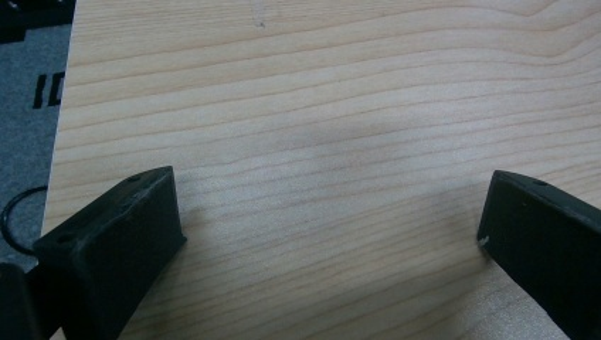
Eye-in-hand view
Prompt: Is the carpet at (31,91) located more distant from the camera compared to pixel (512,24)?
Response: Yep

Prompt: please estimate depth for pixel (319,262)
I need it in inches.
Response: 5.2 in

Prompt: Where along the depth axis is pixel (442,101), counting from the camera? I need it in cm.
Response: 16.6 cm

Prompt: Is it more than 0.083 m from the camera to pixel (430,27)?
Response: Yep

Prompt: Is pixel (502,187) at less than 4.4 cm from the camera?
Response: Nope

